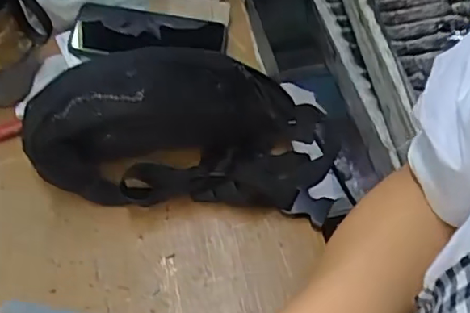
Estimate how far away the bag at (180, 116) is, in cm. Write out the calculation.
Opposite edges: (21, 137), (336, 142)
True span: about 28.7 cm
Span in the image = sqrt((336 - 21)^2 + (142 - 137)^2) = 315 px
Focal length: about 550 px
Distance = focal length * true span / span in the image = 550 * 28.7 / 315 = 50.1 cm
